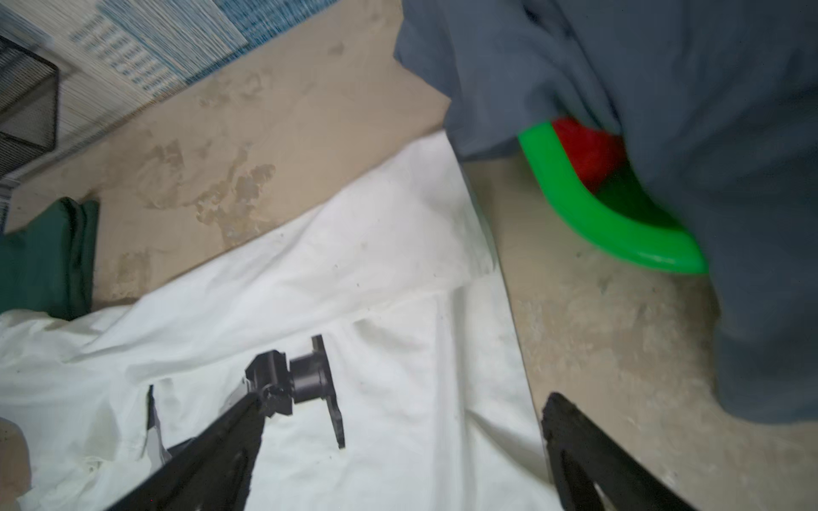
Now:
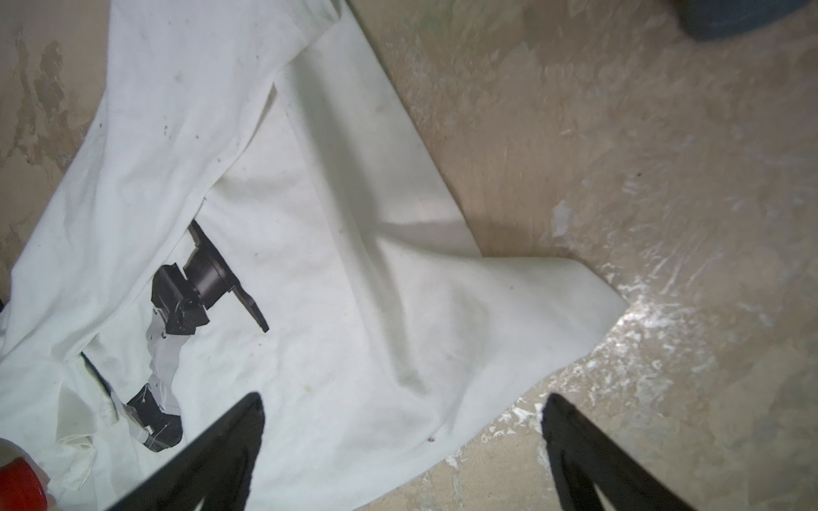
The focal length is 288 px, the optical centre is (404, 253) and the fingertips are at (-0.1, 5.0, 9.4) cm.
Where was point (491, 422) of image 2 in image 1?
out of view
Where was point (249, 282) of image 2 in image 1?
[344, 401]
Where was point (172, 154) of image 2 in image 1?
[333, 286]
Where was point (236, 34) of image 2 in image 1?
[423, 253]
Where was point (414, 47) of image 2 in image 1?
[536, 312]
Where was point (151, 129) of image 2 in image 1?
[324, 262]
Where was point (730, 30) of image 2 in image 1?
[743, 414]
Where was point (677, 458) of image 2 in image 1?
out of view
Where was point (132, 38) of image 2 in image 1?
[345, 210]
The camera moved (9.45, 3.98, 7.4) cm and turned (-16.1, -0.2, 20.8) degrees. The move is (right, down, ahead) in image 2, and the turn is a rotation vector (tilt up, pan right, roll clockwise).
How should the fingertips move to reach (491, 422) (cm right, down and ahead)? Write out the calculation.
In image 1: out of view, so can't triangulate
Estimated depth ≈ 16.5 cm
Right of the camera ≈ 5.0 cm
Down from the camera ≈ 9.1 cm
Offset = (right, down, depth) - fingertips = (5.0, 9.1, 16.5) - (-0.1, 5.0, 9.4) = (5.1, 4.1, 7.1) cm
Between the fingers? no
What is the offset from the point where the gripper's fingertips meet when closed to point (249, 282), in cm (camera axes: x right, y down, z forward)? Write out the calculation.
In image 1: (344, 401)
Lens distortion: small
Without the rotation = (344, 401) rotated by (16.1, 0.2, -20.8) degrees = (388, 321)
Parallax in x = 388 - 249 = 139 px
Pixels from centre = 388 - 404 = -16 px
Depth = (focal length × move right - pixels from centre × move ahead) / parallax = (288 × 9.45 - (-16) × 7.4) / 139 = (2721.6 - (-118.4)) / 139 = 2840 / 139 = 20.4 cm
Right of the camera = (x - centre x) × depth / focal length = (249 - 404) × 20.4 / 288 = -11.0 cm
Down from the camera = (y - centre y) × depth / focal length = (282 - 253) × 20.4 / 288 = 2.1 cm
Offset = (right, down, depth) - fingertips = (-11.0, 2.1, 20.4) - (-0.1, 5.0, 9.4) = (-10.9, -2.9, 11.0) cm
Between the fingers? no
